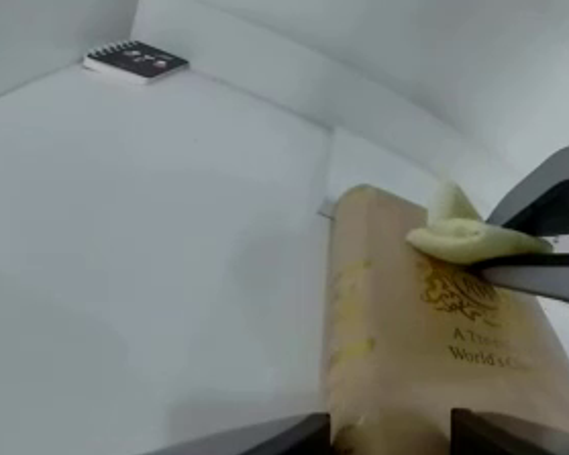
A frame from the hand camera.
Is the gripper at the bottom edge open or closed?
The gripper at the bottom edge looks open, with its two dark tips apart.
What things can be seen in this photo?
A tan book, a small spiral notepad, a pale yellowish object, gripper parts, white surfaces
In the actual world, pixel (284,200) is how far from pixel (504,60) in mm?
359
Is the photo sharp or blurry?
It is rather soft and blurry, with fine details hard to make out.
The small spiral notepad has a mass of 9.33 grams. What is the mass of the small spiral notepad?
The small spiral notepad has a mass of 9.33 grams.
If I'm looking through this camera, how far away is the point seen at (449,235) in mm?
151
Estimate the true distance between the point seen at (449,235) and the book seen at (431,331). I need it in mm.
57
